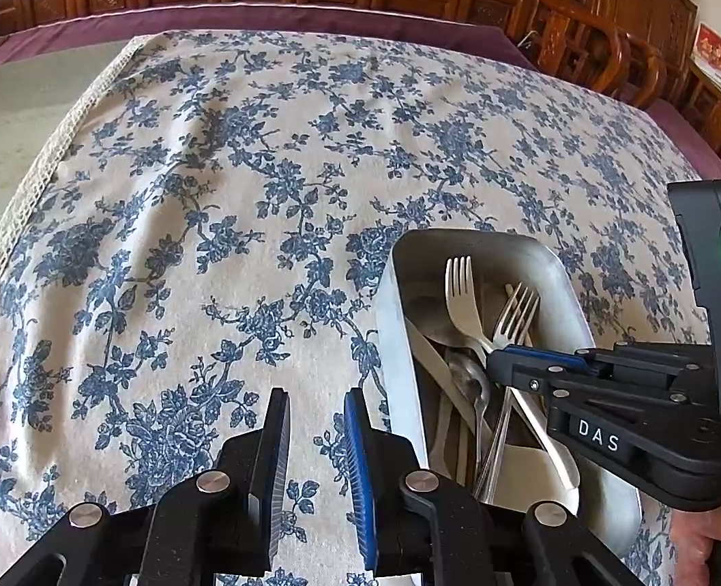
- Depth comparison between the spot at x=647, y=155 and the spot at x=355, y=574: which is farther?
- The spot at x=647, y=155 is deeper.
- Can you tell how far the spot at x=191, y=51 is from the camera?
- That's 48.4 centimetres.
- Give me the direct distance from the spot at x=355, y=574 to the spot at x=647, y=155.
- Close to 70.3 centimetres.
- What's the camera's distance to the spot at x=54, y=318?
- I'd estimate 22.5 centimetres.
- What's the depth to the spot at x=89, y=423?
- That's 19.7 centimetres.
